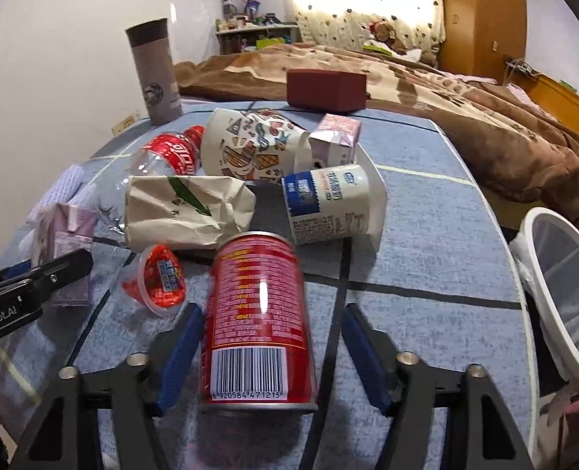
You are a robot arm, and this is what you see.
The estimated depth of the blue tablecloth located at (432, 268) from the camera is 0.167 meters.
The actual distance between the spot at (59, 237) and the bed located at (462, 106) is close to 1.049 meters.
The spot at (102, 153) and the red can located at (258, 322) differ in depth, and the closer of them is the red can located at (258, 322).
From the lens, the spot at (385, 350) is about 0.080 meters away.
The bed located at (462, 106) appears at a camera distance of 0.669 meters.
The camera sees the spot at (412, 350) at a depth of 0.127 meters.
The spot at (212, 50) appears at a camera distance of 1.730 meters.
